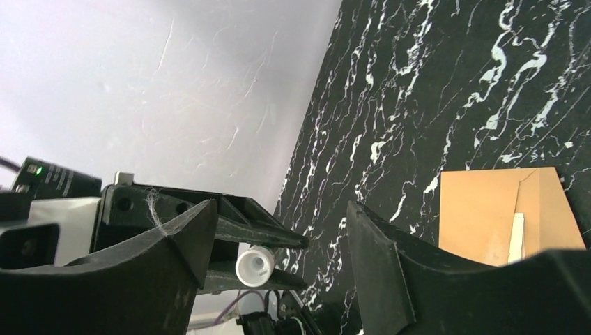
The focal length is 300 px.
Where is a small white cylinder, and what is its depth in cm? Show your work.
Location: (255, 263)
Edges: (240, 281), (270, 251)
Size in the image = √((270 - 240)² + (281 - 251)²) = 42 px
Actual size ≈ 2.2 cm
Depth = focal length · actual size / size in the image = 300 · 2.2 / 42 = 15.7 cm
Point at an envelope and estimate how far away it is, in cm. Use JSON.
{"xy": [485, 195], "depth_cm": 36.0}
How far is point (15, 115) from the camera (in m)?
0.53
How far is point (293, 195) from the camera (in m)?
0.73
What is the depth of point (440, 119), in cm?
42.7
